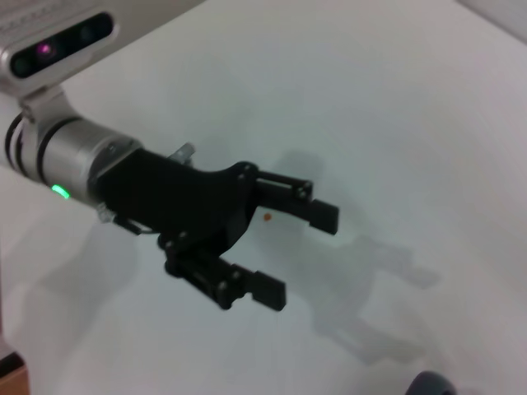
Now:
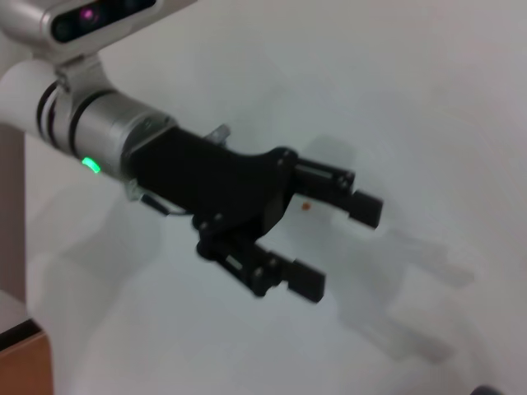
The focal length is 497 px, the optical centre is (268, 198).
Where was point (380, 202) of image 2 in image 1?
[337, 209]
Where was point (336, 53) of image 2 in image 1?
[299, 71]
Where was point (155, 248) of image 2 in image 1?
[131, 270]
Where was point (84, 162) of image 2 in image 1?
[53, 189]
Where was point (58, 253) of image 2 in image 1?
[36, 280]
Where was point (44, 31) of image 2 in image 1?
[3, 69]
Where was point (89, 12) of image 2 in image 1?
[46, 47]
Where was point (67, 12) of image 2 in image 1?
[24, 49]
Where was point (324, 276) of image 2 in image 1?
[283, 284]
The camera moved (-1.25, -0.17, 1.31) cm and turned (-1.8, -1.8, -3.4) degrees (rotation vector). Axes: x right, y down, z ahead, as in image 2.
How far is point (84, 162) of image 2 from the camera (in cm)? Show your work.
Match in image 1: (53, 189)
Lens distortion: small
Without the rotation = (53, 189) rotated by (1.8, 1.8, 3.4) degrees = (72, 161)
Disparity in x = 72 - 84 = -12 px
Pixels from centre = 72 - 268 = -196 px
Depth = (focal length × move right - pixels from centre × move ahead) / disparity = (497 × (-1.25) - (-196) × 1.31) / (-12) = (-621.25 - (-256.76)) / (-12) = -364.49 / (-12) = 30.4 cm
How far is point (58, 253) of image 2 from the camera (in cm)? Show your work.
Match in image 1: (36, 280)
Lens distortion: small
Without the rotation = (36, 280) rotated by (1.8, 1.8, 3.4) degrees = (52, 250)
Disparity in x = 52 - 58 = -6 px, too small to triangulate
Depth by eye ≈ 51.2 cm
